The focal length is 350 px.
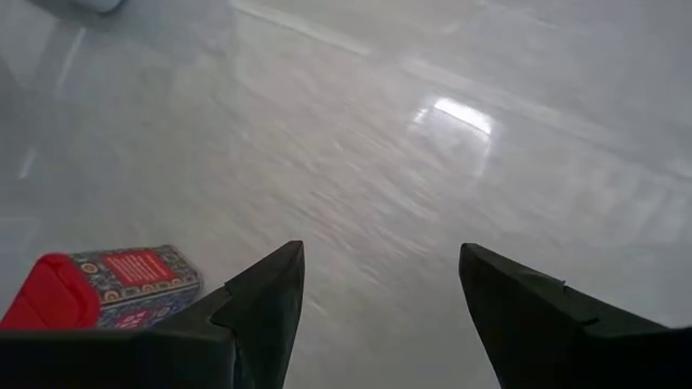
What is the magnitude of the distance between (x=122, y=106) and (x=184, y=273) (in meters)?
0.155

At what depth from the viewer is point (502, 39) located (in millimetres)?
197

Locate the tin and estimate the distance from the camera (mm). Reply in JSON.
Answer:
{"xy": [97, 286], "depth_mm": 182}

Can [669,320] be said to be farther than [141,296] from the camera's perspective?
No

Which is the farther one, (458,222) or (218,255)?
(218,255)

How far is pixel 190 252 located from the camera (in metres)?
0.256

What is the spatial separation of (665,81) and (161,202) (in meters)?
0.322

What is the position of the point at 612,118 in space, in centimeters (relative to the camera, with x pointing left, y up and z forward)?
(-13.5, 4.1, 17.8)

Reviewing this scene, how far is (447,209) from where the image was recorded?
20.1 centimetres

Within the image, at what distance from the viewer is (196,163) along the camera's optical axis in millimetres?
258

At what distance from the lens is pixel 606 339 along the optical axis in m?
0.054

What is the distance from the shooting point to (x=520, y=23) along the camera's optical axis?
0.194 metres

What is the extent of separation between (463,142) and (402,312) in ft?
0.346

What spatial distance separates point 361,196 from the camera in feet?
0.713

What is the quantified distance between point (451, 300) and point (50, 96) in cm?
38.1

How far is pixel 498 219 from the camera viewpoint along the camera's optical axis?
192mm

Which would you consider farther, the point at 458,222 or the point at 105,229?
the point at 105,229

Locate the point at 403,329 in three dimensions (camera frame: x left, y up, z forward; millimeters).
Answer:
(-31, -78, 205)
